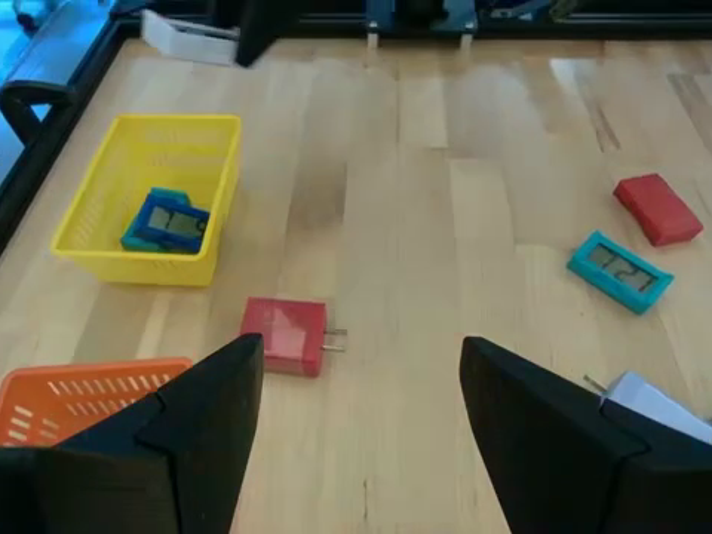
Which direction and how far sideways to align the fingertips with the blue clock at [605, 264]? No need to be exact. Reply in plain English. Should be 21 cm to the right.
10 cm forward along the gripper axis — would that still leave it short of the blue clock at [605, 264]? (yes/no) yes
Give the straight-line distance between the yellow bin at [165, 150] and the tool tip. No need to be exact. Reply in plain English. The gap is 38 cm.
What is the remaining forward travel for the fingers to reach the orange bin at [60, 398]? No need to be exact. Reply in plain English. Approx. 15 cm.
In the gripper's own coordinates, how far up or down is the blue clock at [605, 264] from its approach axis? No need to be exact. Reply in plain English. The TCP, moving up or down in the end effector's frame to center on the blue clock at [605, 264], needs to go 6 cm down.
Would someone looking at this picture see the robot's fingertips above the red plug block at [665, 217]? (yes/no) No.
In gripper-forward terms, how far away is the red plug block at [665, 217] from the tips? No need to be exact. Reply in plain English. 27 cm from the fingertips.
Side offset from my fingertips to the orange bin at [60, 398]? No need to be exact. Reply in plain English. From here, 17 cm to the left.
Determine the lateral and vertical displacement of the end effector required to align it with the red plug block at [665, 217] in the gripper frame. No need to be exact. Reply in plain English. Move 26 cm to the right and 3 cm down.
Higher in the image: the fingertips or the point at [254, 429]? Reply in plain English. In the image, the fingertips appear higher than the point at [254, 429].
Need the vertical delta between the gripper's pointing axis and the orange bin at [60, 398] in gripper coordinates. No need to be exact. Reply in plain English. Offset is 12 cm down.
